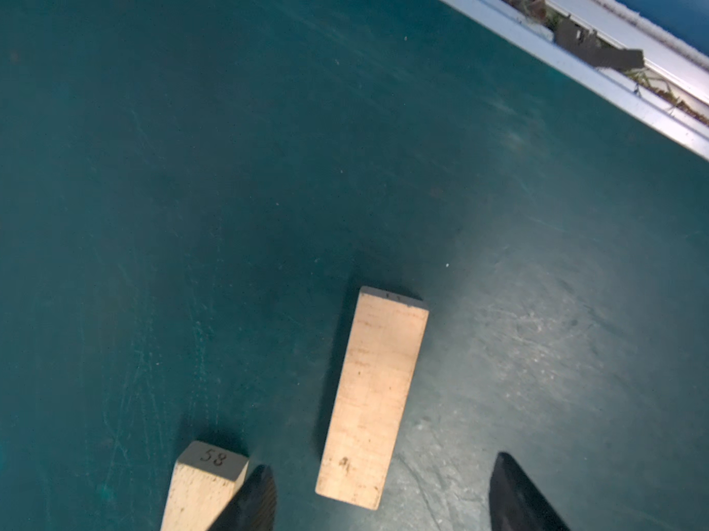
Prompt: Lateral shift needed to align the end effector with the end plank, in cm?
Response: 0.3 right

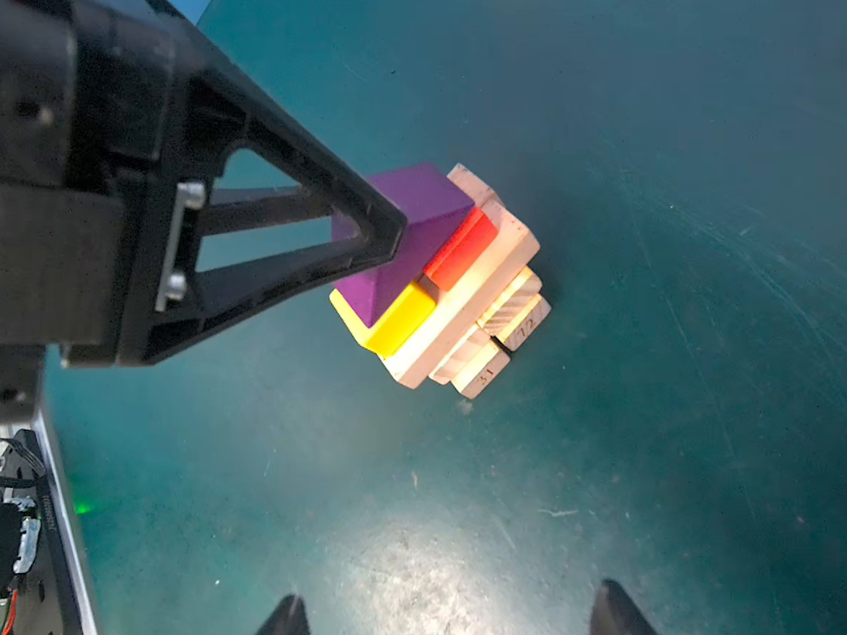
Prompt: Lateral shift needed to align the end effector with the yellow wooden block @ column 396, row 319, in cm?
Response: 1.0 left

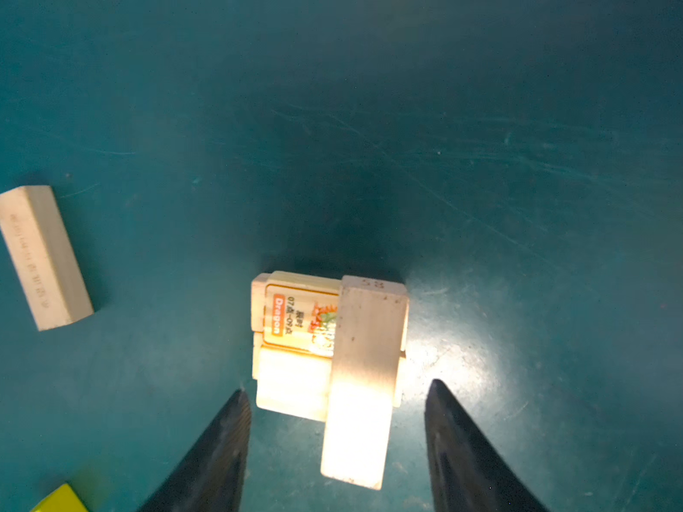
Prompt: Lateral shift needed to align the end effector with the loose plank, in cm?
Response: 15.5 left

